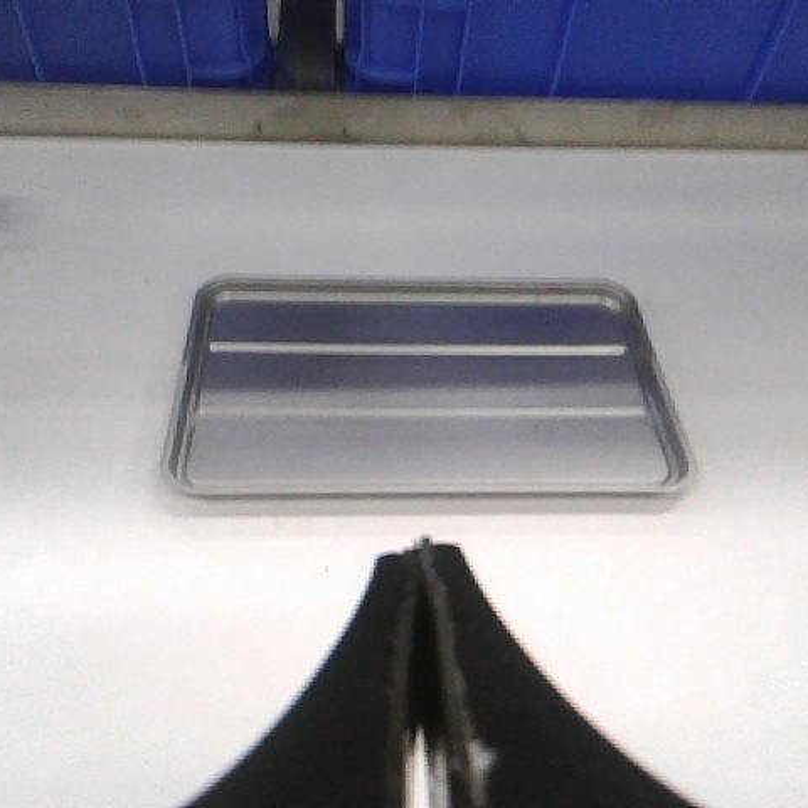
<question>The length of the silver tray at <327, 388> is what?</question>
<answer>I'd say 9 in.</answer>
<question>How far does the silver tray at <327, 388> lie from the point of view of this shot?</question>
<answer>That's 16 in.</answer>
